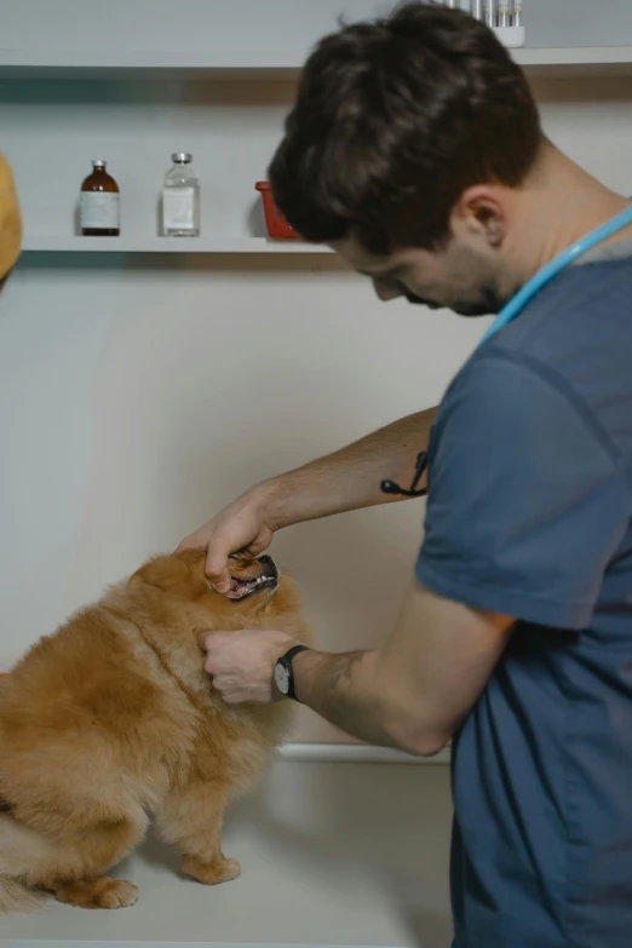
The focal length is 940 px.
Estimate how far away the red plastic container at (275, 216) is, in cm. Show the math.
Edges: (256, 182), (289, 241)
Actual size ≈ 12.3 cm
Apparent size = sqrt((289 - 256)^2 + (241 - 182)^2) = 68 px
Depth = focal length * actual size / apparent size = 940 * 12.3 / 68 = 170.0 cm
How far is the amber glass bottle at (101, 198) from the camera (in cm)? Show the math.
Edges: (99, 159), (99, 236)
Actual size ≈ 14.2 cm
Apparent size = 236 - 159 = 77 px
Depth = focal length * actual size / apparent size = 940 * 14.2 / 77 = 173.4 cm
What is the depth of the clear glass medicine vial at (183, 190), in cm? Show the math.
Edges: (181, 152), (180, 236)
Actual size ≈ 15.8 cm
Apparent size = sqrt((181 - 180)^2 + (236 - 152)^2) = 84 px
Depth = focal length * actual size / apparent size = 940 * 15.8 / 84 = 176.8 cm
